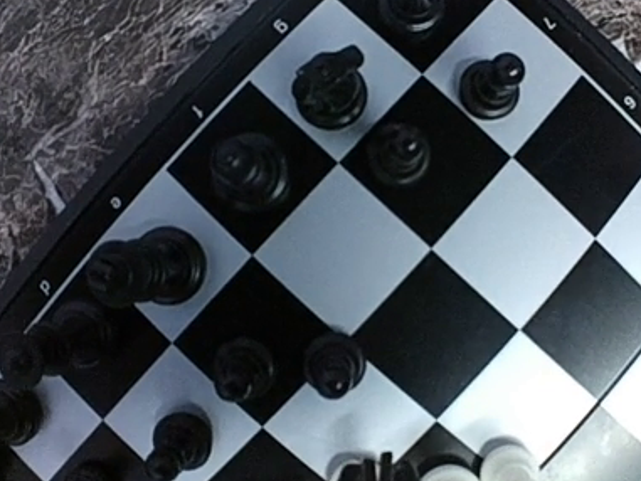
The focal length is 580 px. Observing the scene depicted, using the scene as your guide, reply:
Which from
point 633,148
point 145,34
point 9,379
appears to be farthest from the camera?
point 145,34

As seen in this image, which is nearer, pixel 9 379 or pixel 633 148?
pixel 9 379

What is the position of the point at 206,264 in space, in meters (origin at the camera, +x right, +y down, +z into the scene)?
(-0.029, 0.006, 0.145)

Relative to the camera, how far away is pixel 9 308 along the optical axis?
0.489ft

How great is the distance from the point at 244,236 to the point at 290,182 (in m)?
0.018

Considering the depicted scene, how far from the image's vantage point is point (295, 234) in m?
0.144

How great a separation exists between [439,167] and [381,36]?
0.038 m

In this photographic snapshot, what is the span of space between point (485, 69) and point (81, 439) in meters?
0.147

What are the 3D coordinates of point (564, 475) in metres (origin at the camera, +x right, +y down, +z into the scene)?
(0.066, 0.066, 0.141)

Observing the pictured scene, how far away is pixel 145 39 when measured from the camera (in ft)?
0.534

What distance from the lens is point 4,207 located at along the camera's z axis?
16.6 cm

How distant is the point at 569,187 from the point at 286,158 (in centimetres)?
7.3

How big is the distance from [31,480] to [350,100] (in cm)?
14.3

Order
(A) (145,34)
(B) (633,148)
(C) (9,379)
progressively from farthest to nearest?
(A) (145,34)
(B) (633,148)
(C) (9,379)

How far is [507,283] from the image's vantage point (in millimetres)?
142

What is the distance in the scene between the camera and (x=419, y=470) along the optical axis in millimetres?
144

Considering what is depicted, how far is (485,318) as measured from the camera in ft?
0.467

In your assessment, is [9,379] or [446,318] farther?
[446,318]

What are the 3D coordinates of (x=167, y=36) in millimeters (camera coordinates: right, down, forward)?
(-47, -60, 162)

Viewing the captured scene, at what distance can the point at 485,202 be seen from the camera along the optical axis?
142mm

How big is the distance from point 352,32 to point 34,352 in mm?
108

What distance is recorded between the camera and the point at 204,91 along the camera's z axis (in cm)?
14.5

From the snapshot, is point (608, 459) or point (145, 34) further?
point (145, 34)
